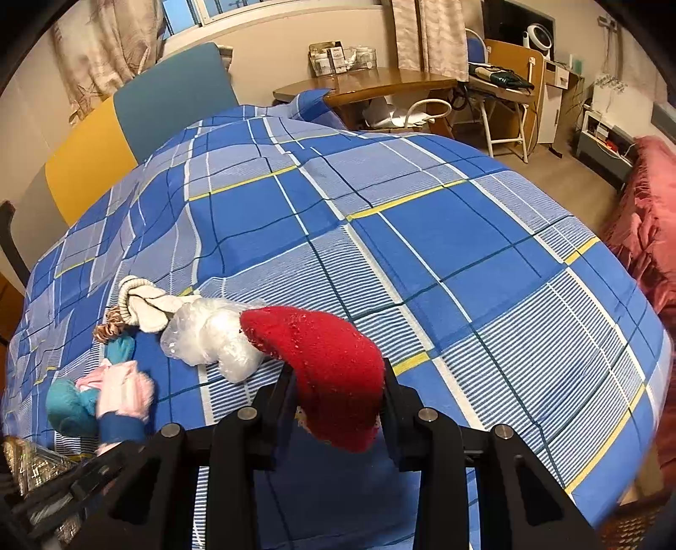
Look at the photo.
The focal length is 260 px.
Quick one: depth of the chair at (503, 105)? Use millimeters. Approx. 1031 mm.
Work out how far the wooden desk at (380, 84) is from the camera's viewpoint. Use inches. Approx. 22.6 in.
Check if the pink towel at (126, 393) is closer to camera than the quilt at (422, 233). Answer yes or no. Yes.
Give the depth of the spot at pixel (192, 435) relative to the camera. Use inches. Approx. 2.6 in.
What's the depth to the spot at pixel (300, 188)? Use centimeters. Approx. 31.5 cm.
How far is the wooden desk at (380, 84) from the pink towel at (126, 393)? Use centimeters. Approx. 87.9 cm.
